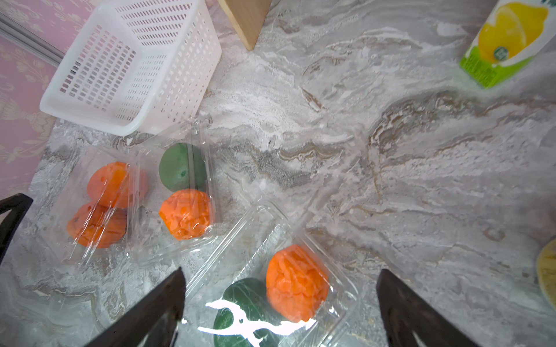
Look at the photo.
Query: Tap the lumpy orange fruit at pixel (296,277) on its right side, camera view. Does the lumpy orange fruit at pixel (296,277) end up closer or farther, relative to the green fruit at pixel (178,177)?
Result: closer
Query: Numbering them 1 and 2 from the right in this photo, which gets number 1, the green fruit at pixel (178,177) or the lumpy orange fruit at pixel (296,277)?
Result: the lumpy orange fruit
